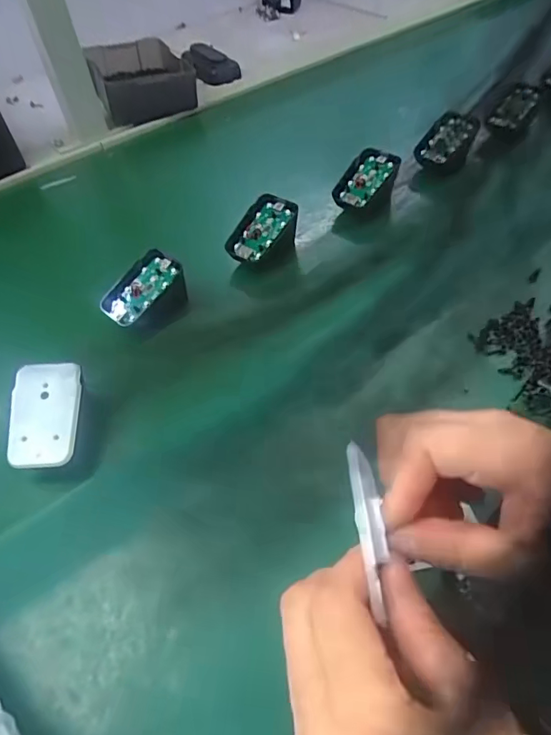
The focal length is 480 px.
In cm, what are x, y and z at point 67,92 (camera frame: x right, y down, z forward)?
(-23.1, -30.6, 53.9)

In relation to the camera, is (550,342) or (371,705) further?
(550,342)

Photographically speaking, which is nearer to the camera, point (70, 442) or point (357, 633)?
point (357, 633)

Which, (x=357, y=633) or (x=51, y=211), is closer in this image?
(x=357, y=633)

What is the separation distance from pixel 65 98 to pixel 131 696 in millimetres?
581

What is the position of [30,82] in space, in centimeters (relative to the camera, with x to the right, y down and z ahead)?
(-36.0, -42.0, 71.2)

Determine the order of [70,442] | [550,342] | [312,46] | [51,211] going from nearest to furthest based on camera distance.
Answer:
[70,442]
[550,342]
[51,211]
[312,46]

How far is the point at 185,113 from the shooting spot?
621 mm

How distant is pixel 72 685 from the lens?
0.251 metres

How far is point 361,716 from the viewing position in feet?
0.463

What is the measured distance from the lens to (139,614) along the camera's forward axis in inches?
10.91

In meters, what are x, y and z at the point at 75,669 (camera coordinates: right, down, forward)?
(-0.106, 0.159, 0.256)

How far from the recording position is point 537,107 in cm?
55.6

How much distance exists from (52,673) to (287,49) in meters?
0.874

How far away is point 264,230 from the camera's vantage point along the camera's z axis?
1.435 ft

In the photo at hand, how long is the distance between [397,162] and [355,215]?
2.66 inches

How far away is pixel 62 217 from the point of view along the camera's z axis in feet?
1.861

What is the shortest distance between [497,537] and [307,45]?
859mm

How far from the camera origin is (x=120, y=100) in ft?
1.896

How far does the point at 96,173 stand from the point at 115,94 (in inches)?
3.99

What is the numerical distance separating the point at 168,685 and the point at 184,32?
0.900 m

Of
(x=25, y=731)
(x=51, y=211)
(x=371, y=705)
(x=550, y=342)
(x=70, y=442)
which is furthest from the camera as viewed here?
(x=51, y=211)

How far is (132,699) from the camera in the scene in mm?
253
